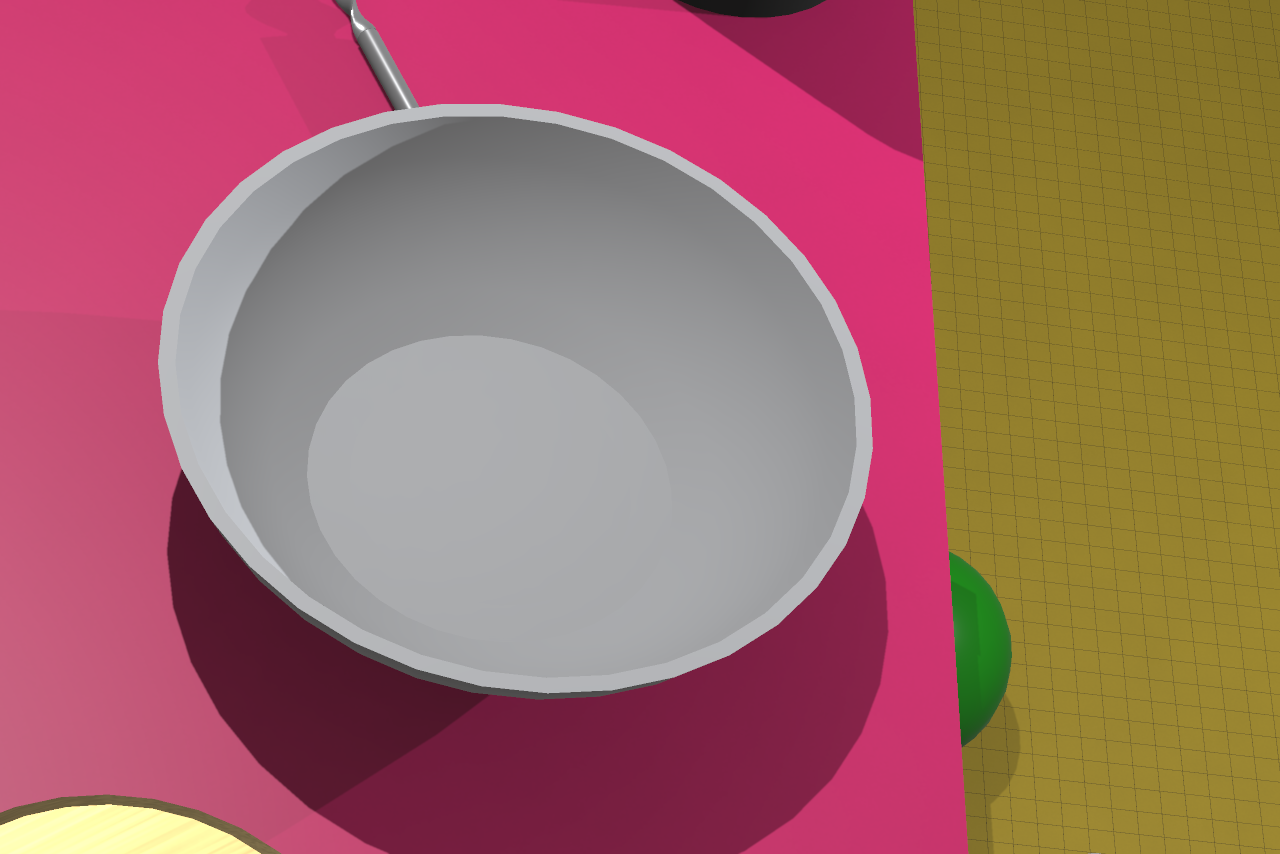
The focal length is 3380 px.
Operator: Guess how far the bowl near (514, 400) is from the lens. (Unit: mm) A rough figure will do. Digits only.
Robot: 636
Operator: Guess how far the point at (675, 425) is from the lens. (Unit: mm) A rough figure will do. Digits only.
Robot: 637
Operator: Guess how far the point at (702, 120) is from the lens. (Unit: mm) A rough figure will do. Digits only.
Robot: 692
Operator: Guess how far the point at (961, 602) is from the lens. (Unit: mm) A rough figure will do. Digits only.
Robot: 1038
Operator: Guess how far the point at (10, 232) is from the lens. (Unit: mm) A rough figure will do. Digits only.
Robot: 640
